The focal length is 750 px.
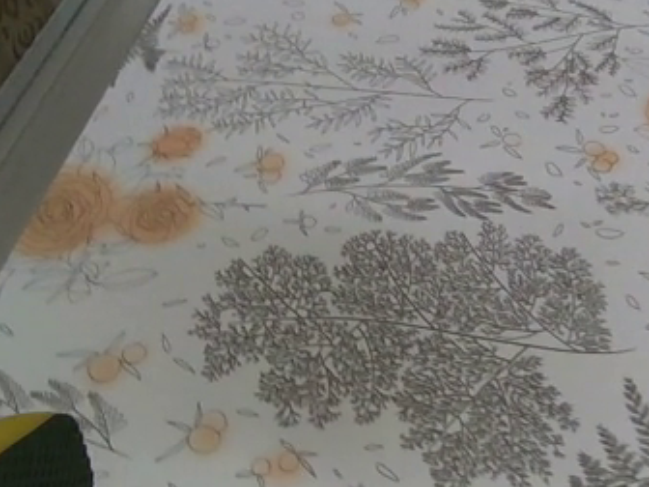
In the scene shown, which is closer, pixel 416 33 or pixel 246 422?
pixel 246 422

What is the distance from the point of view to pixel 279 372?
0.932 ft

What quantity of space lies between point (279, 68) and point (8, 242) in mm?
141

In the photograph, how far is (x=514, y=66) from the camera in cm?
35.6

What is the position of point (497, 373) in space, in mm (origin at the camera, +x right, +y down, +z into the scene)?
(63, 47, 273)

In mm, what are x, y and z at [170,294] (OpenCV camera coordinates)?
(-58, 19, 307)

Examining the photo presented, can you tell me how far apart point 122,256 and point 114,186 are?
1.46 inches

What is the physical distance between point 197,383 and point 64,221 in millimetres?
98

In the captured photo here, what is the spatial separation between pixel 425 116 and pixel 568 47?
0.087 meters

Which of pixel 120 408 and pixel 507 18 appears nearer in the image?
pixel 120 408

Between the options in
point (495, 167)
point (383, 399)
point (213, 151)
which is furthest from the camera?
point (213, 151)

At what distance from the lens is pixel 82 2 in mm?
442

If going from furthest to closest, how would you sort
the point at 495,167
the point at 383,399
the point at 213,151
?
1. the point at 213,151
2. the point at 495,167
3. the point at 383,399

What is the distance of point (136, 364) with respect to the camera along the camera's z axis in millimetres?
293

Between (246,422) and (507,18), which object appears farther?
(507,18)

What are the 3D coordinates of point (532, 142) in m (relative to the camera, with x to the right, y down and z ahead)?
(0.094, -0.046, 0.329)

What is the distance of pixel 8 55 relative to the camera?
0.448 m

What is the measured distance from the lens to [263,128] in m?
0.350

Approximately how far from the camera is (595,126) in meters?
0.331

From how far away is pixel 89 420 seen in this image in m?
0.283

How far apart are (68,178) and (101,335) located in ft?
0.266

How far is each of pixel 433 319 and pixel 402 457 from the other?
0.053m

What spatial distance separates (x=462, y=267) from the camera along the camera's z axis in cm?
29.8
